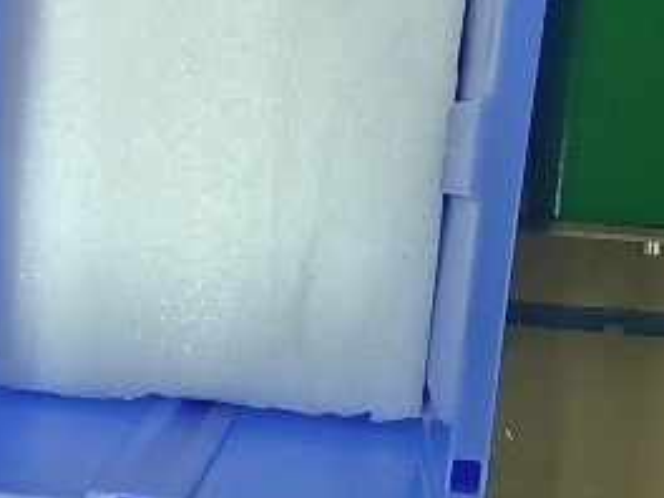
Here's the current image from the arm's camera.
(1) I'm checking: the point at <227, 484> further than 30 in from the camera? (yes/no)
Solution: no
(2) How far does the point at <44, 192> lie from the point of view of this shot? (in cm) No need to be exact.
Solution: 44 cm
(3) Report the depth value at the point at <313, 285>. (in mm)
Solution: 437 mm
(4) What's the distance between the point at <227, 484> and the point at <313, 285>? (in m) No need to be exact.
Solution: 0.10 m
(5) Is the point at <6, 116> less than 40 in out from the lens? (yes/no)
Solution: yes
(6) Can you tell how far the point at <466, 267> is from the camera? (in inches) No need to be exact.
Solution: 14 in
